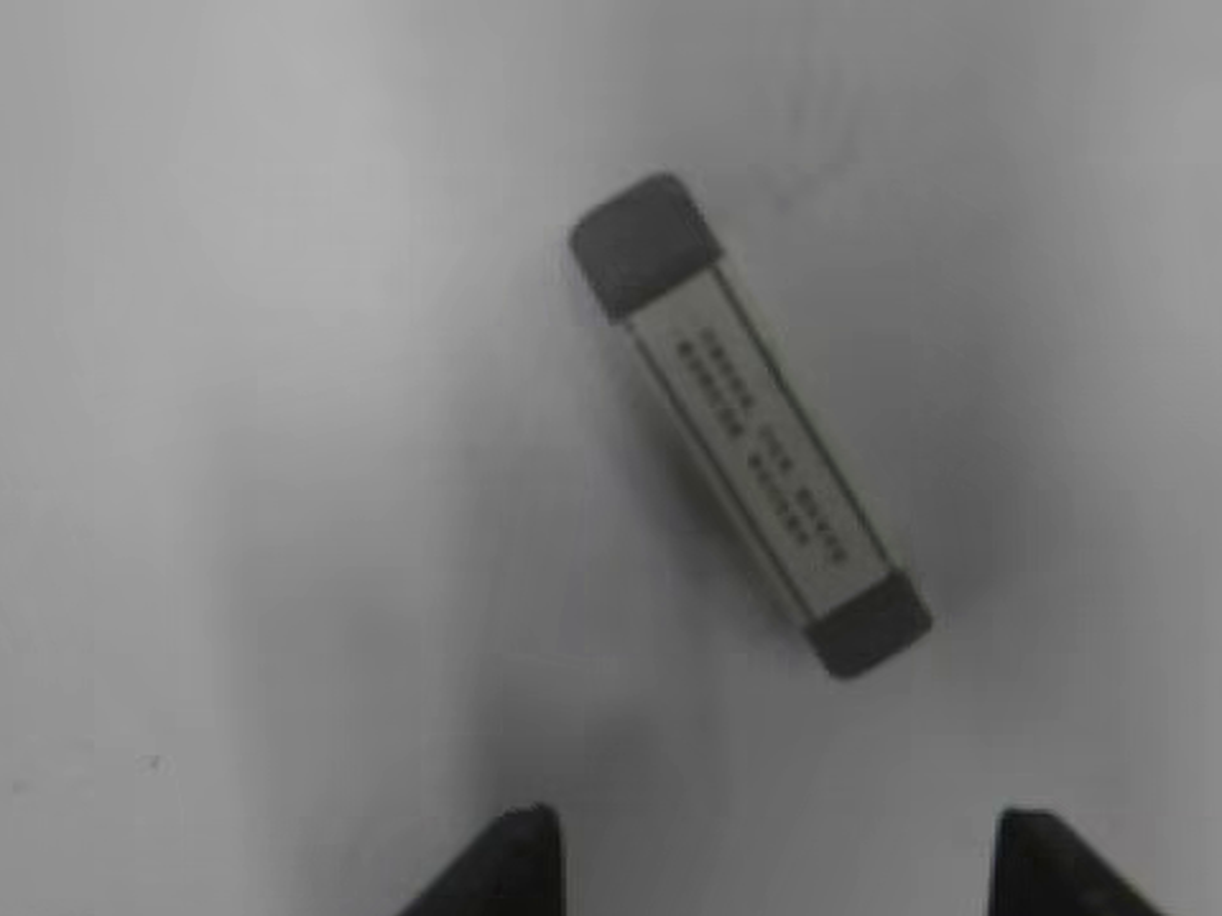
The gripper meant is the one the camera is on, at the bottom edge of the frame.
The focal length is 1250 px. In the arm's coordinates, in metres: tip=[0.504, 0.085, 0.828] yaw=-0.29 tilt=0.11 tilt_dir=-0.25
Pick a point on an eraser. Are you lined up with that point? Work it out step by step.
Eraser: pixel (659, 274)
Where the gripper would land: (724, 668)
Error right in the image: about -0.008 m
Error up in the image: about 0.053 m
Image right, in the arm's axes = (cos(yaw), sin(yaw)) = (cos(-0.29), sin(-0.29)) = (0.958, -0.286)
Image up, in the arm's axes = (-sin(yaw), cos(yaw)) = (0.286, 0.958)
Move = error right * image right + error up * image up = -0.008 * (0.958, -0.286) + 0.053 * (0.286, 0.958) = (0.007, 0.053) m
Target = tip + move = (0.504, 0.085) + (0.007, 0.053) = (0.511, 0.138) m
Length of the move = sqrt(0.007^2 + 0.053^2) = 0.053 m
Lined up (within 0.02 m)? 0.053 >= 0.02, so no
